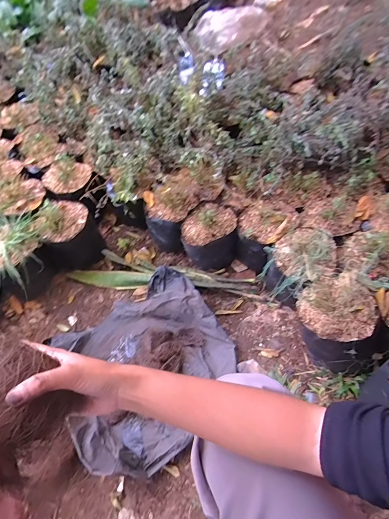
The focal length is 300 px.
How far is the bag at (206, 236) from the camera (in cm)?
89.8
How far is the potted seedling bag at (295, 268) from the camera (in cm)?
77.6
